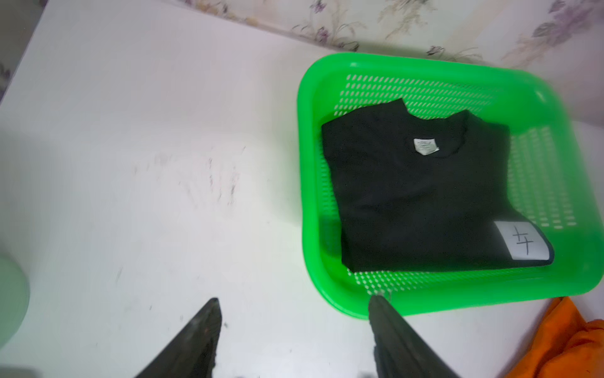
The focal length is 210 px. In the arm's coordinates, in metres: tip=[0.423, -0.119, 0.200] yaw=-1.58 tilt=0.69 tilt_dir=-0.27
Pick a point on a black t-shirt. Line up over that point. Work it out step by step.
Black t-shirt: pixel (420, 174)
Spot straight below the gripper: (268, 257)
Gap right in the picture ≈ 0.220 m
Gap up in the picture ≈ 0.109 m
Picture right, in the arm's axes = (cos(yaw), sin(yaw)) = (cos(-1.58), sin(-1.58)) = (-0.009, -1.000)
Picture up, in the arm's axes = (-sin(yaw), cos(yaw)) = (1.000, -0.009)
Move = gap right · picture right + gap up · picture up = 0.220 · (-0.009, -1.000) + 0.109 · (1.000, -0.009) = (0.107, -0.221) m
Target = tip + move = (0.423, -0.119) + (0.107, -0.221) = (0.530, -0.340) m
Length of the move = √(0.107² + (-0.221)²) = 0.246 m
Lined up to begin with (within 0.02 m)? 0.246 ≥ 0.02, so no
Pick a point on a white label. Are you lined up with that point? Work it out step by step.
White label: pixel (527, 247)
Spot straight below the gripper: (268, 257)
Gap right in the picture ≈ 0.312 m
Gap up in the picture ≈ 0.012 m
Picture right, in the arm's axes = (cos(yaw), sin(yaw)) = (cos(-1.58), sin(-1.58)) = (-0.009, -1.000)
Picture up, in the arm's axes = (-sin(yaw), cos(yaw)) = (1.000, -0.009)
Move = gap right · picture right + gap up · picture up = 0.312 · (-0.009, -1.000) + 0.012 · (1.000, -0.009) = (0.009, -0.312) m
Target = tip + move = (0.423, -0.119) + (0.009, -0.312) = (0.432, -0.431) m
Length of the move = √(0.009² + (-0.312)²) = 0.312 m
Lined up (within 0.02 m)? 0.312 ≥ 0.02, so no
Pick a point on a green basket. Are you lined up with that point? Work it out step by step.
Green basket: pixel (347, 82)
Spot straight below the gripper: (268, 257)
Gap right in the picture ≈ 0.086 m
Gap up in the picture ≈ 0.199 m
Picture right, in the arm's axes = (cos(yaw), sin(yaw)) = (cos(-1.58), sin(-1.58)) = (-0.009, -1.000)
Picture up, in the arm's axes = (-sin(yaw), cos(yaw)) = (1.000, -0.009)
Move = gap right · picture right + gap up · picture up = 0.086 · (-0.009, -1.000) + 0.199 · (1.000, -0.009) = (0.198, -0.088) m
Target = tip + move = (0.423, -0.119) + (0.198, -0.088) = (0.621, -0.207) m
Length of the move = √(0.198² + (-0.088)²) = 0.217 m
Lined up (within 0.02 m)? 0.217 ≥ 0.02, so no
